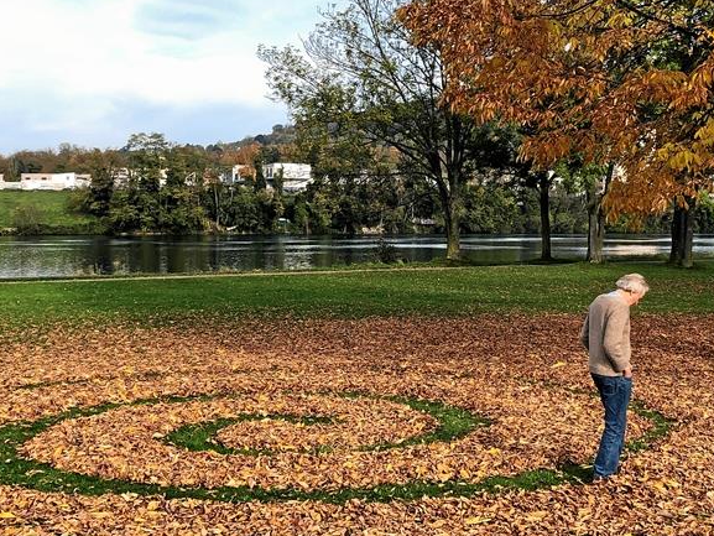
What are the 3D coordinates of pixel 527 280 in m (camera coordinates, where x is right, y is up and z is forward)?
(5.95, -0.44, 30.48)

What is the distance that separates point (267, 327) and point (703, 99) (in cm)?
1087

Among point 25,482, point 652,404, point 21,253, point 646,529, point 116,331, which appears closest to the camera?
point 646,529

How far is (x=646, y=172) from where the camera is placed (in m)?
11.9

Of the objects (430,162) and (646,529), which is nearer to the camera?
(646,529)

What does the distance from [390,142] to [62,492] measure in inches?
1482

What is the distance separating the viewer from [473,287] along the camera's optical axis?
91.8ft

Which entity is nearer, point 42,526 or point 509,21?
point 42,526

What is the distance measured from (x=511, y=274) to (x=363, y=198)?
152 feet

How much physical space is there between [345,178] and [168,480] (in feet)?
138

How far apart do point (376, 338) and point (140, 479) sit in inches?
357

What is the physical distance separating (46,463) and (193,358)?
20.4ft

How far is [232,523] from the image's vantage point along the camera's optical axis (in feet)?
23.9

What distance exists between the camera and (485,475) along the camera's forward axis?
843cm

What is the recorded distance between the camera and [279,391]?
1234 cm

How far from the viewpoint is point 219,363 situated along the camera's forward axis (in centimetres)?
1468

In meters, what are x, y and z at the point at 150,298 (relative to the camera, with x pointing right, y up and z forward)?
(-5.83, -0.89, 25.05)

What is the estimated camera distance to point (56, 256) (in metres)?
54.7

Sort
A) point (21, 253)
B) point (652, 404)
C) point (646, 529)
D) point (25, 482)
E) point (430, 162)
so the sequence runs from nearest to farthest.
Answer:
point (646, 529) < point (25, 482) < point (652, 404) < point (430, 162) < point (21, 253)

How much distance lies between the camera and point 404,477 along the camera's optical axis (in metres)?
8.44

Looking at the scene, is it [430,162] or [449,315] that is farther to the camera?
[430,162]

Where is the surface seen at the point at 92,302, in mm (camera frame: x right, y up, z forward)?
(-7234, -964, 24291)

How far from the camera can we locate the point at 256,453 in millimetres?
9297
